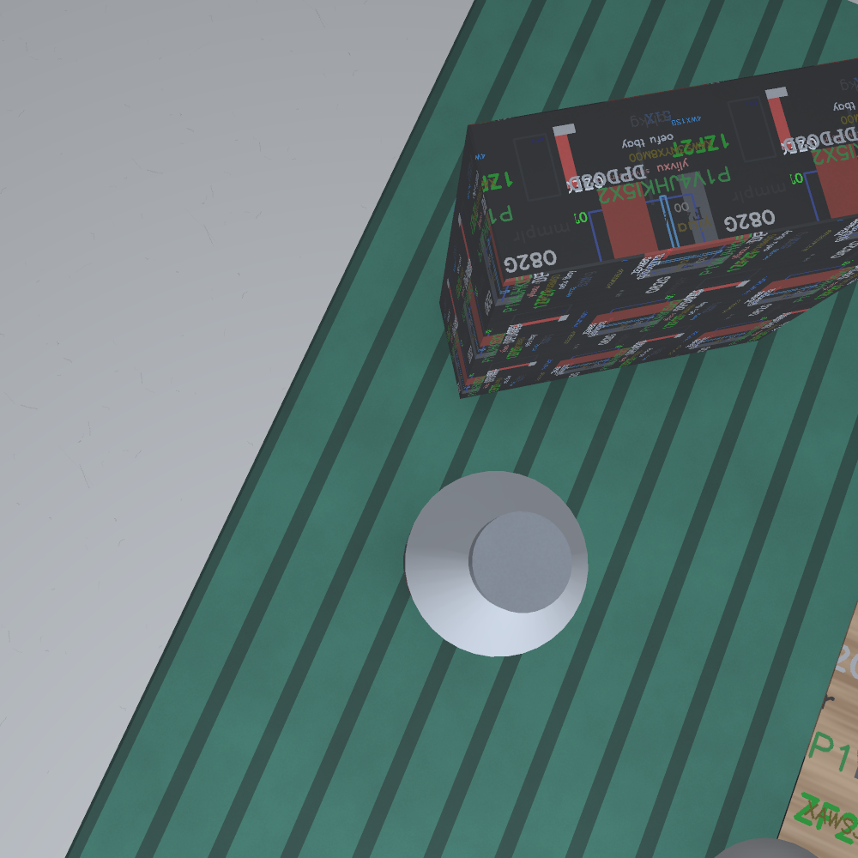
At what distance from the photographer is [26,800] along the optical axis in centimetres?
98.6

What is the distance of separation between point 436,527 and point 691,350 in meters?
0.23

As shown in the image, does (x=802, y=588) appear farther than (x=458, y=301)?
Yes

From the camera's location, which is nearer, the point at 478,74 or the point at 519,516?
the point at 519,516

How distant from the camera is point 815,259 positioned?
0.32 metres

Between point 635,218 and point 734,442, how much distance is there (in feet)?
0.75

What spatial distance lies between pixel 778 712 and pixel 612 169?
0.32m

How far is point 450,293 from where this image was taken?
0.41m

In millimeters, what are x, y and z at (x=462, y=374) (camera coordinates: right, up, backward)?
(17, 29, -425)

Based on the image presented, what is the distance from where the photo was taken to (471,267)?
0.33 metres

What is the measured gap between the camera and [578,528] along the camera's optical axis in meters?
0.30

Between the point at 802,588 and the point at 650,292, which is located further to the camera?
the point at 802,588

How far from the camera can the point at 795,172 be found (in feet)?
0.91

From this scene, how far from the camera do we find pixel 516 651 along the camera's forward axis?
0.29 meters

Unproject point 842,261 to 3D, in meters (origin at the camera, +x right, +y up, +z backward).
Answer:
(0.169, 0.068, -0.331)

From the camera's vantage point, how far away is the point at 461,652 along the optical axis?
0.43 m

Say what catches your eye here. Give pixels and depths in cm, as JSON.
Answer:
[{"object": "bottle", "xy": [498, 564], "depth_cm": 24.1}]
